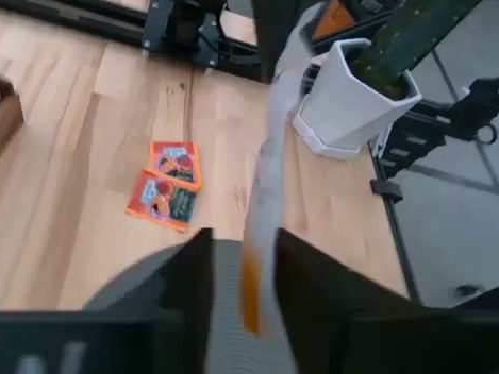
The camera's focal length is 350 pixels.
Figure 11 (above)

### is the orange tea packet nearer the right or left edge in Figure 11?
Left

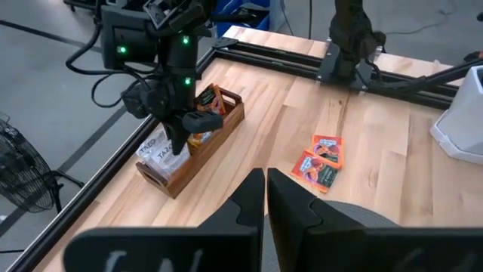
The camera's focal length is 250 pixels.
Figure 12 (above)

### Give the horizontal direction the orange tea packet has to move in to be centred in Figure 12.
Left

